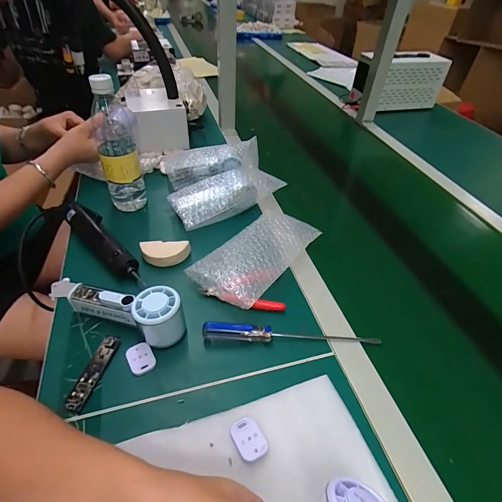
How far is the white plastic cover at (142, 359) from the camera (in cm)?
38.8
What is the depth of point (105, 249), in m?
0.495
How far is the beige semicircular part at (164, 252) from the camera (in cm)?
50.9
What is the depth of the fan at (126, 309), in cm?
41.1
